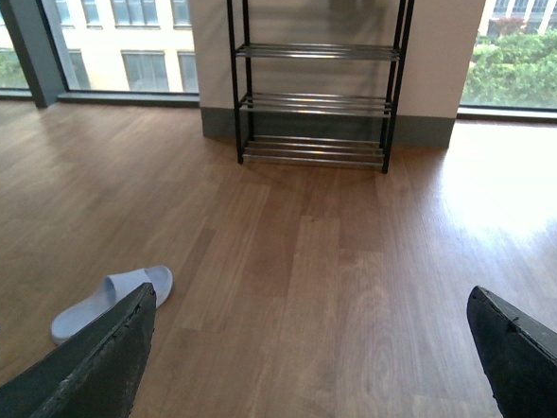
real distance the surface at x=319, y=335 to the surface at x=26, y=283: 0.63 m
which farther the surface at x=26, y=283 vs the surface at x=533, y=28: the surface at x=533, y=28
greater camera distance (the surface at x=443, y=352, the surface at x=14, y=392): the surface at x=443, y=352
the surface at x=138, y=198 / the surface at x=109, y=323 distance: 1.08 m
depth to the surface at x=109, y=323: 0.08 m
